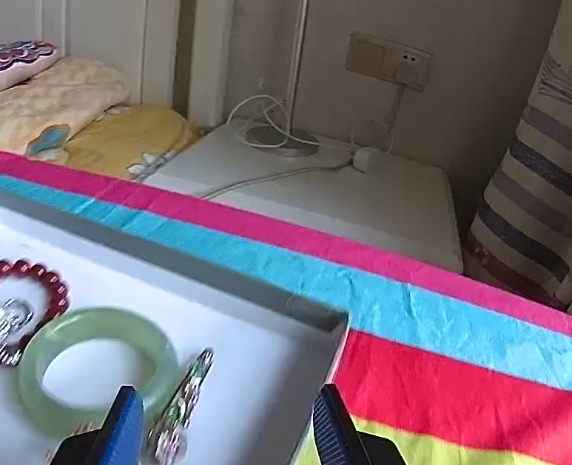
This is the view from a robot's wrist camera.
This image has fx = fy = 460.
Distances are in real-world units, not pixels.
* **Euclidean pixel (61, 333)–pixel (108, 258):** 0.075m
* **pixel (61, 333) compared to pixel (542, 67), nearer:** pixel (61, 333)
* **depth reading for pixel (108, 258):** 0.272m
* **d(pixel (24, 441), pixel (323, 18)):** 0.947m
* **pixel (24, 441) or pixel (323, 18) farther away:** pixel (323, 18)
